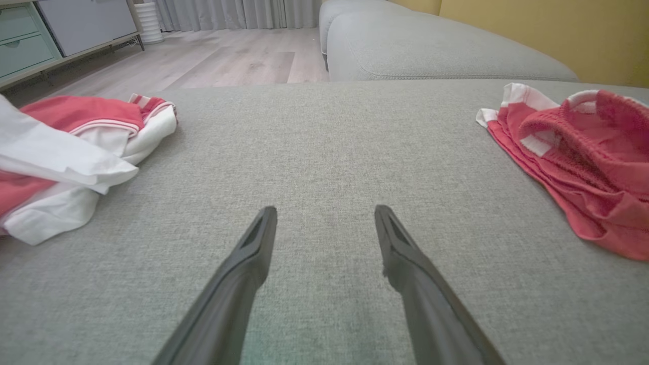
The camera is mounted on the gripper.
(1) How far apart are the spot at (365, 185) and the spot at (534, 325) in real space, point to point?
Solution: 0.115 m
(2) Depth check: is the garment seen at (583, 151) in front of the spot at (244, 253) from the camera's point of view? Yes or no?
Solution: no
(3) the camera and the spot at (365, 185) more than 0.1 m apart? Yes or no?
Solution: yes
(4) Out of the spot at (192, 69) and the spot at (137, 127), which one is the farther away?
Solution: the spot at (192, 69)
(5) Judging from the image, how far is the garment seen at (583, 151) from the spot at (321, 256)?
Solution: 0.176 m
